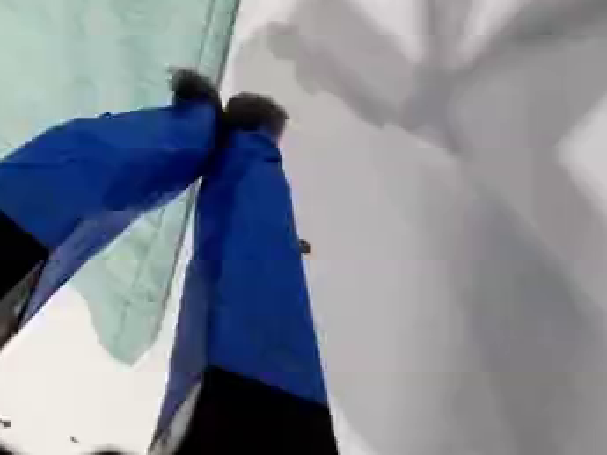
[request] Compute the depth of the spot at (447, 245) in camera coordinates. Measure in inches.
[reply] 7.2 in
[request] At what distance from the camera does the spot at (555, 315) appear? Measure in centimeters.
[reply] 17.1 cm
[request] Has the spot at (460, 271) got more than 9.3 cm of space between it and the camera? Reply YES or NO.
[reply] YES
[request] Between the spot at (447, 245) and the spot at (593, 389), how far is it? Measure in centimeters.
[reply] 3.8 cm
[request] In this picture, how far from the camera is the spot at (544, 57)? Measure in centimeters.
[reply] 15.6 cm
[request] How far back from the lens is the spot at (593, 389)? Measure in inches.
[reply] 6.7 in
